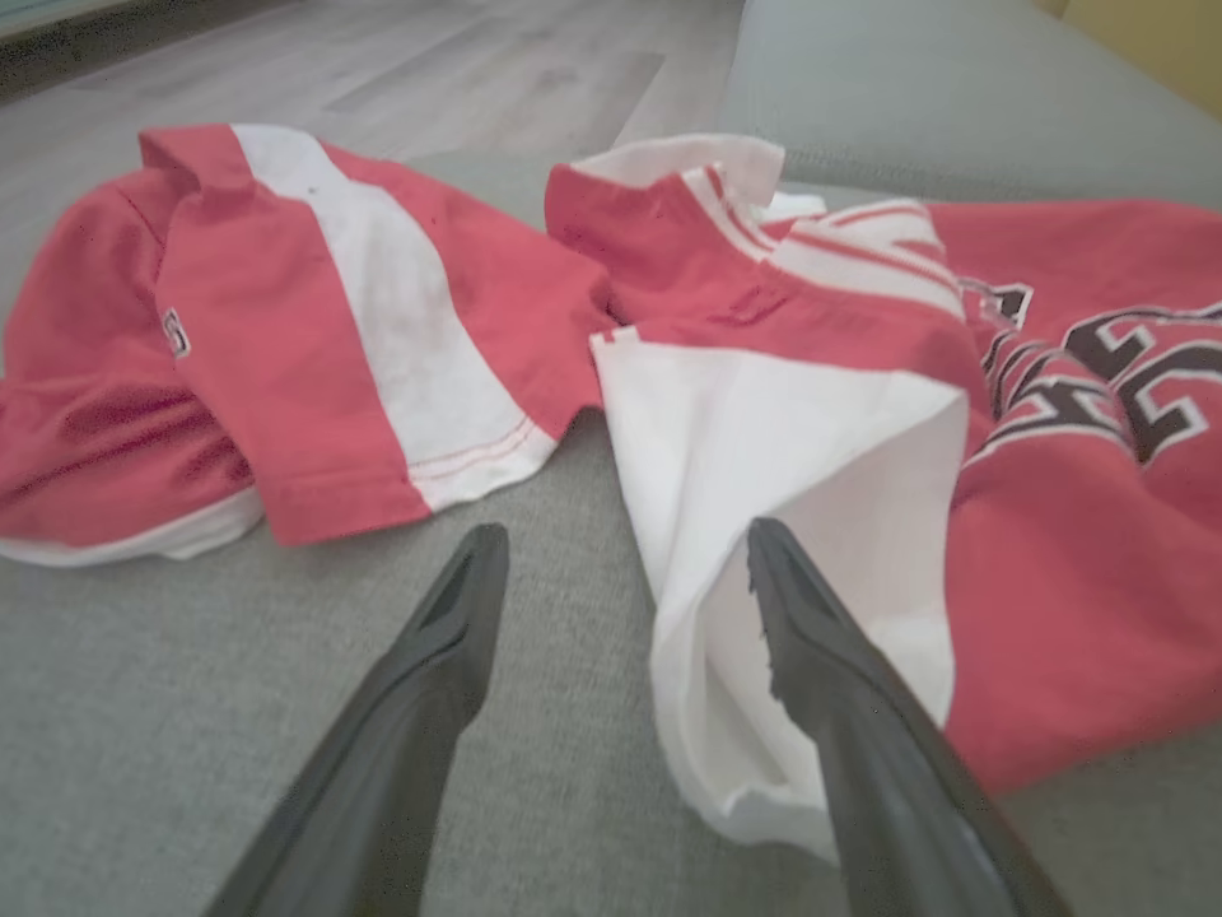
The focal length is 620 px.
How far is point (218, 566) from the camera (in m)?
0.167
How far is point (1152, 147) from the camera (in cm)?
52.2
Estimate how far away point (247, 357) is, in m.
0.179
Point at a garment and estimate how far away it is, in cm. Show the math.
Location: (294, 339)
Edge pixels: (6, 357), (598, 305)
Apparent size = √((598 − 6)² + (357 − 305)²) = 594 px
True size ≈ 17.5 cm
Distance from the camera = focal length × true size ÷ apparent size = 620 × 17.5 ÷ 594 = 18.3 cm
